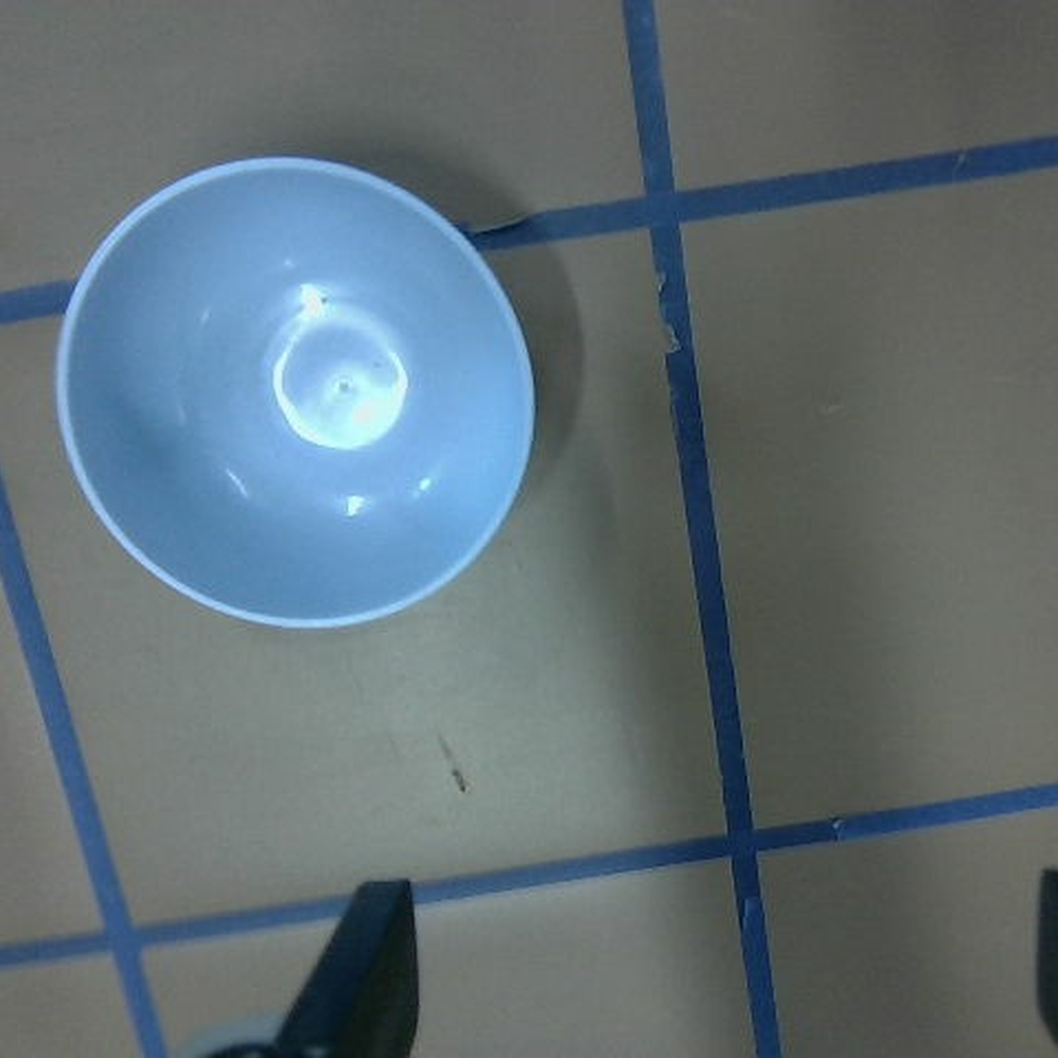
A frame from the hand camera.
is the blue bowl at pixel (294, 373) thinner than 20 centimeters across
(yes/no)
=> Yes
